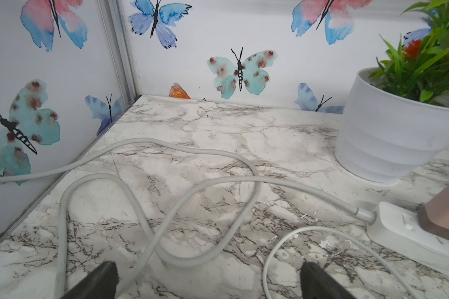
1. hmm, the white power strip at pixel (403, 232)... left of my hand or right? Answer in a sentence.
With respect to the fingers, the white power strip at pixel (403, 232) is located on the right.
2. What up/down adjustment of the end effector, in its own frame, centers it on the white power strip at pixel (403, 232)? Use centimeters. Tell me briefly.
It's 5.8 centimetres down.
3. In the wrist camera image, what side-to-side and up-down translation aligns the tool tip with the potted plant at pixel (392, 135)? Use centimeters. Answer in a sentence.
Relative to where the gripper currently aims, the potted plant at pixel (392, 135) lies 21.2 centimetres right and 1.4 centimetres up.
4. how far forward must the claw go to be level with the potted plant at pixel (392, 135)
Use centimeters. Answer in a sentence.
Moving straight along its axis, the tool tip reaches the level of the potted plant at pixel (392, 135) after 14.5 centimetres.
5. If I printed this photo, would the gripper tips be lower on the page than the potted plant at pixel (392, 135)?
Yes.
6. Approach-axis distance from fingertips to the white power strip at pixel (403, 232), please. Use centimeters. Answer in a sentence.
The approach-axis offset between the TCP and the white power strip at pixel (403, 232) is 7.8 centimetres.
